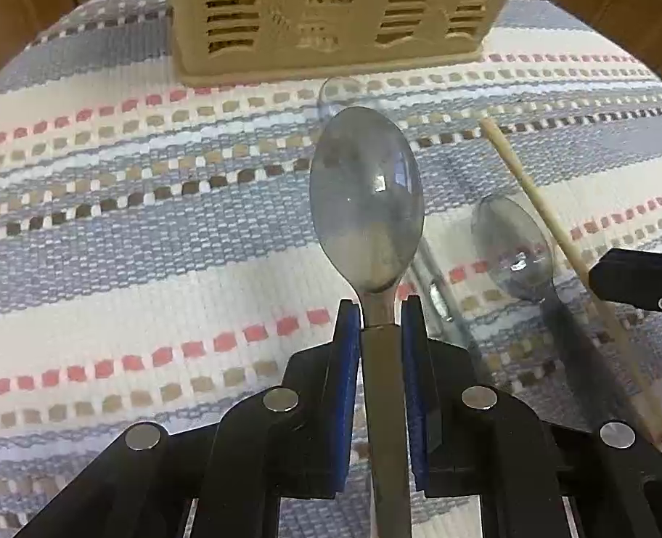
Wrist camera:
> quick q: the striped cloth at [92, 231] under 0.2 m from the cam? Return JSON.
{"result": true}
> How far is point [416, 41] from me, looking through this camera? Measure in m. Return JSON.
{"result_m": 0.203}
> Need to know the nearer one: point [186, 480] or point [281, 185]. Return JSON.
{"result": "point [186, 480]"}
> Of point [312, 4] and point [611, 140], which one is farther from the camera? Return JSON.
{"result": "point [611, 140]"}
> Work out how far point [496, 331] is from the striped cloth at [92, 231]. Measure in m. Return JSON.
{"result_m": 0.170}
